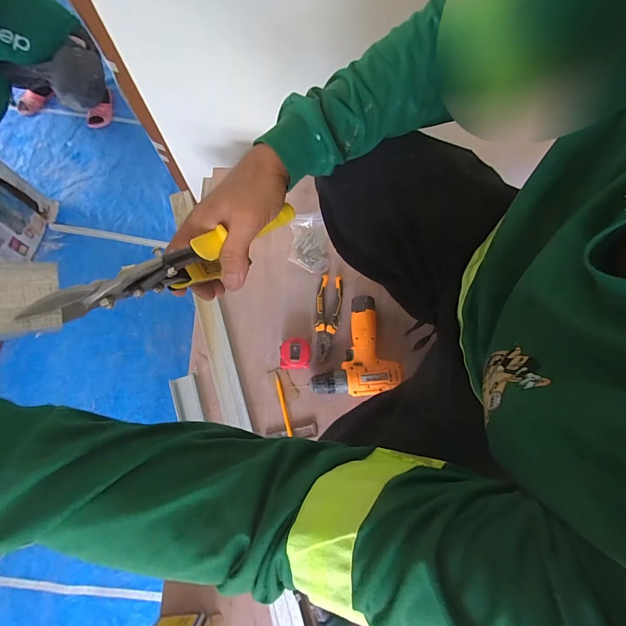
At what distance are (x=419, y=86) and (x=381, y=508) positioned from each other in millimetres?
364

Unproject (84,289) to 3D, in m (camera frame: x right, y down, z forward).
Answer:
(-0.168, -0.018, 0.253)

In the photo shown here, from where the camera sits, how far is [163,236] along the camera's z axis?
63.78 inches

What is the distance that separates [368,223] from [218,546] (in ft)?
1.210

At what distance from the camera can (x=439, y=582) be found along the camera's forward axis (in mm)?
163

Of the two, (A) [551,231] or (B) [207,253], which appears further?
(B) [207,253]

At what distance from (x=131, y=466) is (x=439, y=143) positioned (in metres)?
0.460

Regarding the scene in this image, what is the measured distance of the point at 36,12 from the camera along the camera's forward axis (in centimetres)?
142.4

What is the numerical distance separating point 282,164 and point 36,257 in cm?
179.9

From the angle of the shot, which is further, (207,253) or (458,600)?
(207,253)

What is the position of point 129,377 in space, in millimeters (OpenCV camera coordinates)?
(-758, 267, 1418)

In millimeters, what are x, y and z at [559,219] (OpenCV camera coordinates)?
(182, -69, 254)

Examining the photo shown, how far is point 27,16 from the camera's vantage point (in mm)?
1408

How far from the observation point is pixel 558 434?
0.182 m

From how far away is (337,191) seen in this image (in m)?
0.429

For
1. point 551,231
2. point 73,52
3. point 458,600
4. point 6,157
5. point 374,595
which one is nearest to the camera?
point 458,600

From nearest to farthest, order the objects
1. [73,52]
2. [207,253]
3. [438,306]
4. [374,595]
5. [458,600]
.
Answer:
[458,600] → [374,595] → [207,253] → [438,306] → [73,52]

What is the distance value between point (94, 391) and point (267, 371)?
101.7 centimetres

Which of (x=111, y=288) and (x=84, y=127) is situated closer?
(x=111, y=288)

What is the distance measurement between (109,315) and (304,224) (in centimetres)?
106.4

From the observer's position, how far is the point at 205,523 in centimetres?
22.3

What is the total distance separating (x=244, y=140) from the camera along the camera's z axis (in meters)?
1.014

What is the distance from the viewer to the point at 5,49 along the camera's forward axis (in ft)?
4.730
